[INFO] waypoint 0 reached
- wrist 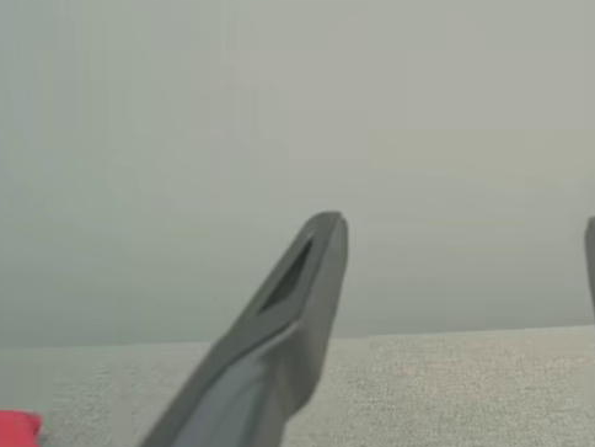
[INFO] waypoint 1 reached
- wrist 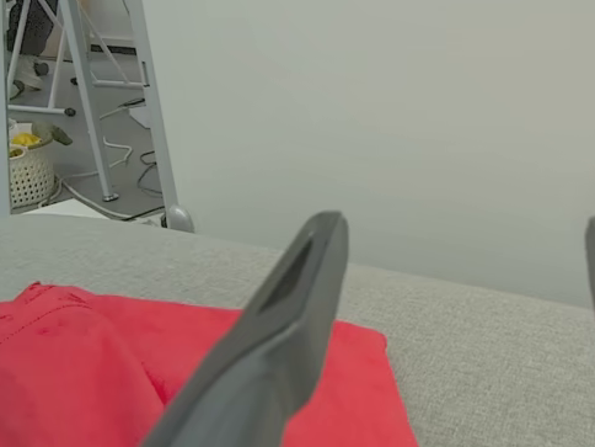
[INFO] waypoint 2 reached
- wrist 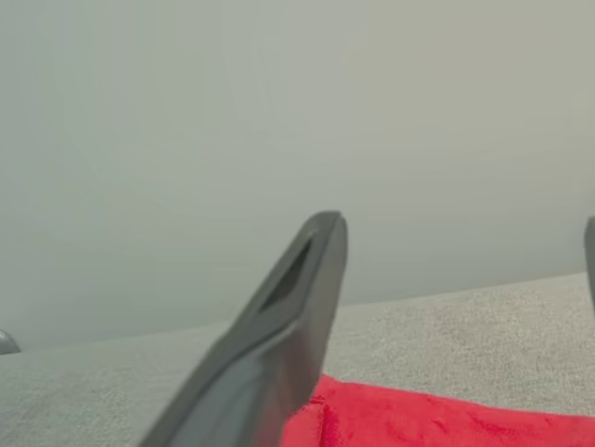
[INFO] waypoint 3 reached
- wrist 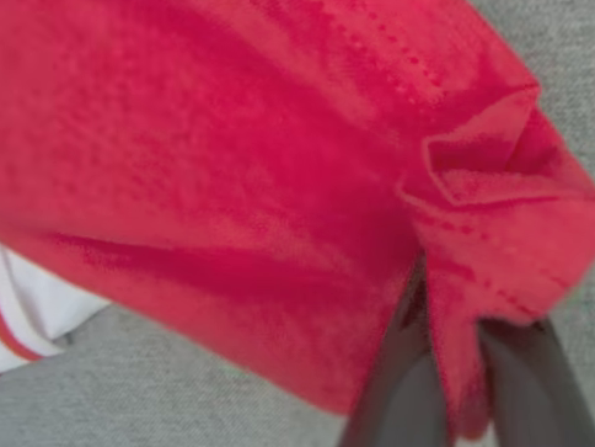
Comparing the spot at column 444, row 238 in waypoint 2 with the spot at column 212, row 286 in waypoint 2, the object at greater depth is the spot at column 212, row 286 in waypoint 2.
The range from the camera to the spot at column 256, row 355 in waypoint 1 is 84 mm.
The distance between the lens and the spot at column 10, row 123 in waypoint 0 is 655 mm.
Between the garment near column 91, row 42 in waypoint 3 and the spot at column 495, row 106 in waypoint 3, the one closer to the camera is the spot at column 495, row 106 in waypoint 3.
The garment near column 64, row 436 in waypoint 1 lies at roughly 317 mm from the camera.
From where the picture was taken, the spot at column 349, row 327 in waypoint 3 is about 121 mm away.
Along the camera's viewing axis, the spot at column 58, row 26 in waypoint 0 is 598 mm out.
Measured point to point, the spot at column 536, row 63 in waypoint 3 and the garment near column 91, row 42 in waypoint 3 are 79 mm apart.
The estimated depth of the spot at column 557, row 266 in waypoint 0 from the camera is 568 mm.
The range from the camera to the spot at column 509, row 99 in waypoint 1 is 553 mm.
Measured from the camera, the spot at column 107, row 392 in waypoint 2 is 431 mm away.
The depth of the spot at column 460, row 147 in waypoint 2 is 562 mm.
